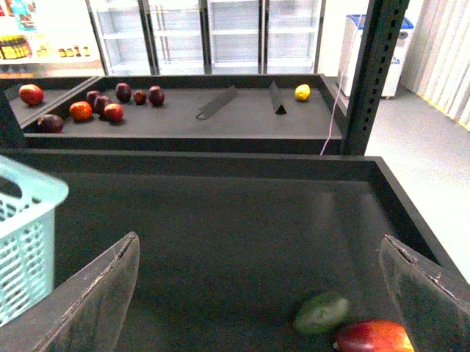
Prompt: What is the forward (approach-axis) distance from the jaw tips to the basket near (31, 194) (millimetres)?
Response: Approx. 232 mm.

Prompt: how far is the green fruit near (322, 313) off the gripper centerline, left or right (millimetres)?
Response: Right 127 mm.

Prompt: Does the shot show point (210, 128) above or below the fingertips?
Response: Above.

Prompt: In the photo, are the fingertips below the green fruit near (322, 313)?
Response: No.

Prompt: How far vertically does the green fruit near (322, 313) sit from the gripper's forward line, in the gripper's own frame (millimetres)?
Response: Down 340 mm.

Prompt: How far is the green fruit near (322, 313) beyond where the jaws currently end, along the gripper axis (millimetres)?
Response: Approx. 213 mm.

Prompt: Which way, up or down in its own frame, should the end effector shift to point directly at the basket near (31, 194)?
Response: Down.

